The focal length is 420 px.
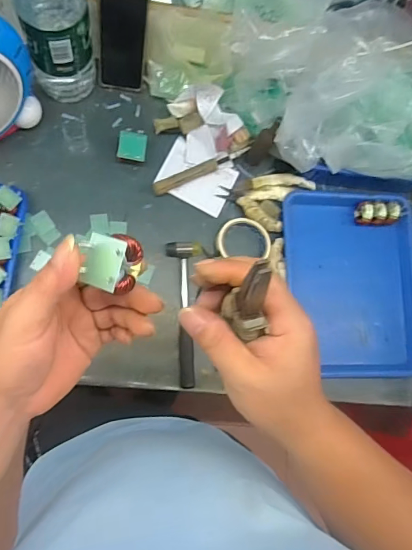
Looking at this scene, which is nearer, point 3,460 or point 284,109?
point 3,460

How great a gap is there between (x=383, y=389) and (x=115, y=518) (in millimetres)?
645

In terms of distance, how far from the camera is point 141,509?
300 mm

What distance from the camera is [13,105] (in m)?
0.643

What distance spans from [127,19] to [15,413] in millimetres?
918

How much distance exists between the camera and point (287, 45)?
0.598m

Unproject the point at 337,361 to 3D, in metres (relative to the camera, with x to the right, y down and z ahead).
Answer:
(0.238, 0.162, 0.789)

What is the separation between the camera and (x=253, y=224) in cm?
76.7

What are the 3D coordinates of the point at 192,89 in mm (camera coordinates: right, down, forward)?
(-28, -329, 760)

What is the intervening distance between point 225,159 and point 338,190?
0.227m

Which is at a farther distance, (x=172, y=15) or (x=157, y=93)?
(x=157, y=93)

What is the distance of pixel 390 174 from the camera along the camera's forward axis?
2.411ft

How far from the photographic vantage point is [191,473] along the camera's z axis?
348 millimetres

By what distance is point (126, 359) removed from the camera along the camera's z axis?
0.697 metres

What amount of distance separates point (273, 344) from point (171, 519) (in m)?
0.146

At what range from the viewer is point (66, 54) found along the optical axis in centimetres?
63.1

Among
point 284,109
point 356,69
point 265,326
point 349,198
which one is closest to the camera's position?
point 265,326

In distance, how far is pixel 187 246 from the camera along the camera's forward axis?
2.392 feet

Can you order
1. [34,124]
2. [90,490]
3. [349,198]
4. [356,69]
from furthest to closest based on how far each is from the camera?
[349,198] > [34,124] > [356,69] > [90,490]

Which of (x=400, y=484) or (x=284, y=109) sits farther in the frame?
(x=284, y=109)

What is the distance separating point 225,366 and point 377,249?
61.6 cm

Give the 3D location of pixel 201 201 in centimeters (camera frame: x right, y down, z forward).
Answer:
(-1.2, -13.3, 77.2)

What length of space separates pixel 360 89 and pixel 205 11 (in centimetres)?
27.1
